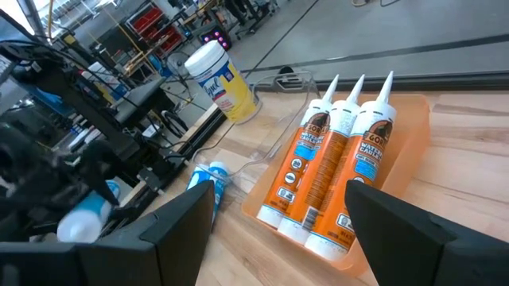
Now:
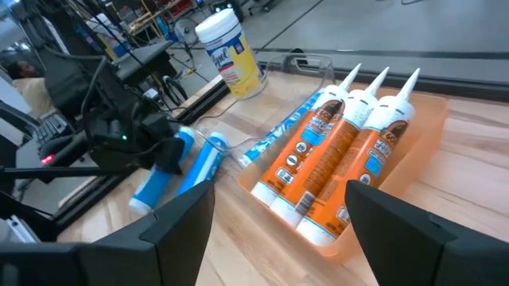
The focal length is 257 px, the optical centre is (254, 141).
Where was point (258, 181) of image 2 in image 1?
[262, 204]
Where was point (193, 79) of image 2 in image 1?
[191, 110]
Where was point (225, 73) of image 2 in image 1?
[219, 101]
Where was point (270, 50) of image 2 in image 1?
[262, 69]
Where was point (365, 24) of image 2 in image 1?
[349, 30]
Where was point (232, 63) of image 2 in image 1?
[224, 91]
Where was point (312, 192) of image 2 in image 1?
[315, 206]
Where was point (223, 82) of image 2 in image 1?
[219, 109]
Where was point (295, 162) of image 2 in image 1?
[293, 179]
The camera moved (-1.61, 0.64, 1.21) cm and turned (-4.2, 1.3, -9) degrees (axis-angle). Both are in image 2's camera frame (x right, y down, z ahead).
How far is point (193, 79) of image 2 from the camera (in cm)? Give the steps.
In image 1: (191, 110)
Lens distortion: small
With the camera's turn undone = (191, 110) rotated by (4.2, -1.3, 9) degrees = (191, 80)
Shift in x = 191 - 193 = -2 px, too small to triangulate
Depth by eye ≈ 337.1 cm
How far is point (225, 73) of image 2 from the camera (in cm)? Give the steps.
In image 1: (219, 101)
Lens distortion: small
With the camera's turn undone = (219, 101) rotated by (4.2, -1.3, 9) degrees = (221, 76)
Shift in x = 221 - 225 = -4 px, too small to triangulate
Depth by eye ≈ 65.3 cm
